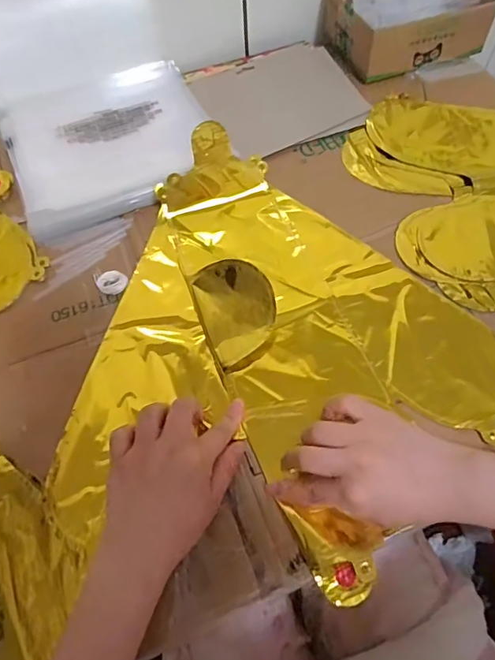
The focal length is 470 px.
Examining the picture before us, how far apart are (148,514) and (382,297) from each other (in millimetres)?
274

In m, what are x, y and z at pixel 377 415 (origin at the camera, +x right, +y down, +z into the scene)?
(0.097, 0.063, 0.355)

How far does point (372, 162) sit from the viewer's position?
1.729 feet

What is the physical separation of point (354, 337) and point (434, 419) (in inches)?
3.78

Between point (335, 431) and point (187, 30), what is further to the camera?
point (187, 30)

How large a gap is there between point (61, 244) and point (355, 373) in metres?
0.324

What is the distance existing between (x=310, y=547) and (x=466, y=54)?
0.629 meters

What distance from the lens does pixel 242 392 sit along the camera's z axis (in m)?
0.415

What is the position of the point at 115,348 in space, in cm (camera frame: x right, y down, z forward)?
(-11.9, 1.5, 43.2)

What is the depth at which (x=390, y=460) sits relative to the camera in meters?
0.337

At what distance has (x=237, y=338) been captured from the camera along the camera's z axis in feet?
1.384

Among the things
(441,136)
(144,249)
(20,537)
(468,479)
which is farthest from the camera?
(441,136)

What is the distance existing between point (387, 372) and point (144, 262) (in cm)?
25.7

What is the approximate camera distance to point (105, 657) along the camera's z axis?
0.304 meters

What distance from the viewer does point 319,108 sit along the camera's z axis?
0.633 metres

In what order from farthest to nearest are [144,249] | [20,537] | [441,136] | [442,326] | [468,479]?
[441,136]
[144,249]
[442,326]
[20,537]
[468,479]

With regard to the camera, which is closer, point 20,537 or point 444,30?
point 20,537

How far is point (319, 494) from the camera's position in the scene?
0.353 meters

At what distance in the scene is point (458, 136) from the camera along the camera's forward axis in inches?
20.79

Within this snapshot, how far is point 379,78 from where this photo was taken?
568 mm

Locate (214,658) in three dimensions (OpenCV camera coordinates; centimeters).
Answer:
(-2.9, 29.0, 45.0)

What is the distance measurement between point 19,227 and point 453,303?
17.74 inches

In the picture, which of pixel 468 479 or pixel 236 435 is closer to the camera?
pixel 468 479
